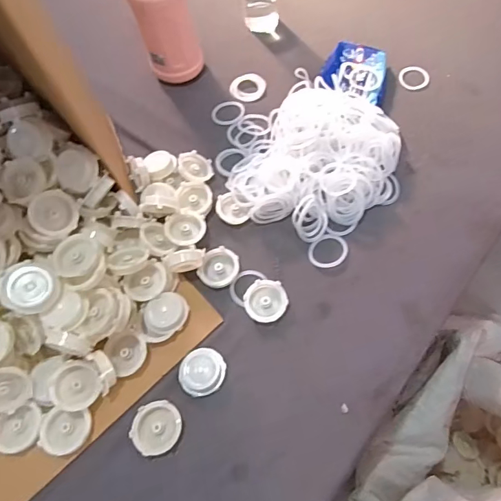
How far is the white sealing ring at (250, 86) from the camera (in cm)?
82.2
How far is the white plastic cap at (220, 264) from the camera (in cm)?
63.2
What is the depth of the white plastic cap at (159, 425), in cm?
53.1
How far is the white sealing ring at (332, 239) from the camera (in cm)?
65.0
